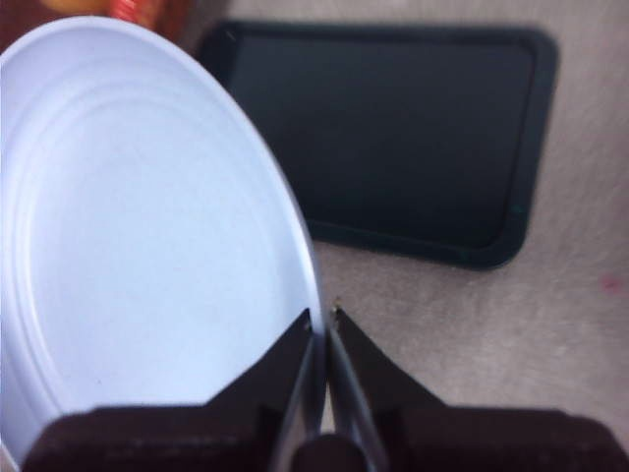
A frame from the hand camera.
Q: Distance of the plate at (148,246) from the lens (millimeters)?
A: Around 171 mm
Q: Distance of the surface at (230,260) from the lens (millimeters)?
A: Around 155 mm
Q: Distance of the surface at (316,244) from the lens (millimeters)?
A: Around 305 mm
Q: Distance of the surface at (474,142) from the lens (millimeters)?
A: Around 284 mm
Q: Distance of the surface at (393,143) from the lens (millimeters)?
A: Around 300 mm
